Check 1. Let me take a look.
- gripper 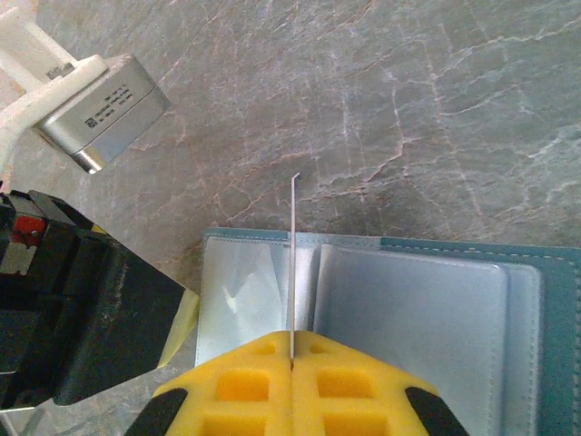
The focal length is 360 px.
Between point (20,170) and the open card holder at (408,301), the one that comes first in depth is the open card holder at (408,301).
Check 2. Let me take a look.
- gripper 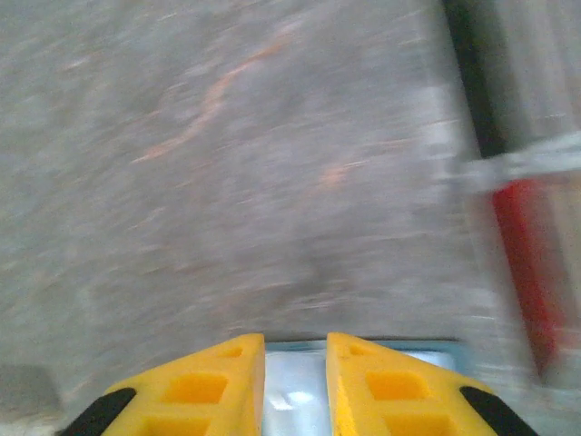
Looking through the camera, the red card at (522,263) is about 19.5cm away.
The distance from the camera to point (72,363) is 40.0cm.
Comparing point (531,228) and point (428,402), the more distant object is point (531,228).
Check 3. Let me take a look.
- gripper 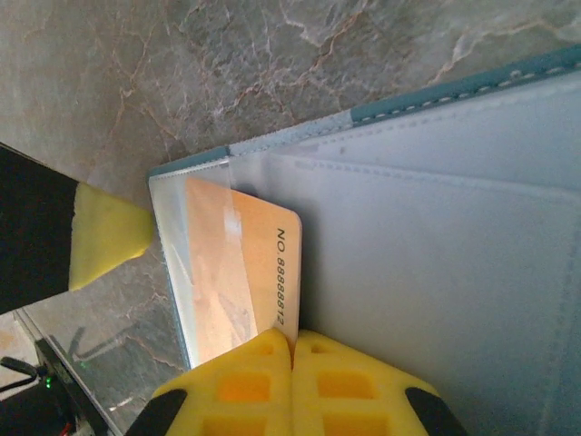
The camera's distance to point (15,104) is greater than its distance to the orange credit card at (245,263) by 17.9cm.
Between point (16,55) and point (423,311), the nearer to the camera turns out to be point (423,311).
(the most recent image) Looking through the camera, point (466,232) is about 6.3cm away.
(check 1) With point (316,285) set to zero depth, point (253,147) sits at 3.8cm.
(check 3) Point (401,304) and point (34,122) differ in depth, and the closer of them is point (401,304).
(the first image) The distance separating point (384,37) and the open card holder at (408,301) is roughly 9.8cm.
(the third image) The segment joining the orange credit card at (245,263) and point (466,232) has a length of 5.8cm.
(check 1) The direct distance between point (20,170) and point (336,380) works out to 52.0cm.
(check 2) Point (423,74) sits 20.6cm from the camera.
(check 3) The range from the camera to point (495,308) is 6.3cm.
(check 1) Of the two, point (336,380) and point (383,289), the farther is point (383,289).
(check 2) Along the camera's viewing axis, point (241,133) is 26.5cm out.
